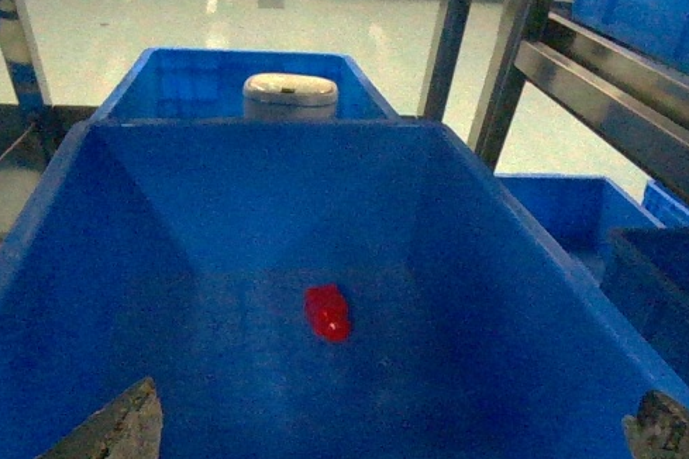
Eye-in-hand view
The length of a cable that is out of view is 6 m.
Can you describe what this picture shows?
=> A small, shiny red object lies in a deep blue plastic bin, with more blue bins, a light-topped container and metal frames around it.
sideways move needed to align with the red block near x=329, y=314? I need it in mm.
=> 33 to the left
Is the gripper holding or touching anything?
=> No, it doesn't appear to be
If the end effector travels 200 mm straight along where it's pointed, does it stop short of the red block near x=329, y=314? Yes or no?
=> yes
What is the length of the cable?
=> 6 m
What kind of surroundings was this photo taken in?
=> Plastic bins by metal racks, indoors
